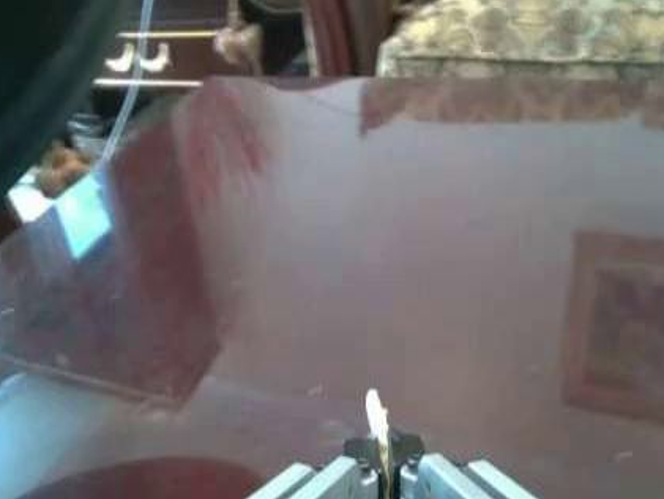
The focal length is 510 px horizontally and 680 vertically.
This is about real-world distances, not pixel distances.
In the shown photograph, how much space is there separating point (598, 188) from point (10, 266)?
44.1cm

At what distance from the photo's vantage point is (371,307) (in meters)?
0.310

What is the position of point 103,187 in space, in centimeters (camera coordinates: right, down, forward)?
(-20.6, -4.2, 47.0)

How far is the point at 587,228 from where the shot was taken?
0.337 m

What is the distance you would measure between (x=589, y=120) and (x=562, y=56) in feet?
1.446

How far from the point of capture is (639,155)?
1.297 ft

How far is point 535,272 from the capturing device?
31.3 cm

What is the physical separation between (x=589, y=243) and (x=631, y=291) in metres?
0.042

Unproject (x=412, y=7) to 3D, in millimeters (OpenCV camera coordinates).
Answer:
(159, -355, 1014)

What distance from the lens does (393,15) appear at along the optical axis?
1018mm

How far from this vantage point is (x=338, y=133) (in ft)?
1.633

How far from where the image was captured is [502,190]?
1.265 feet

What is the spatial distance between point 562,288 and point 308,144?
262 millimetres

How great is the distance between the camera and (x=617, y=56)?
2.646ft

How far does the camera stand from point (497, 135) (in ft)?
1.491

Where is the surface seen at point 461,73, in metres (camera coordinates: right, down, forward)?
(0.228, -0.232, 0.904)

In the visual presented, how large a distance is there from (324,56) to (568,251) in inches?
31.94
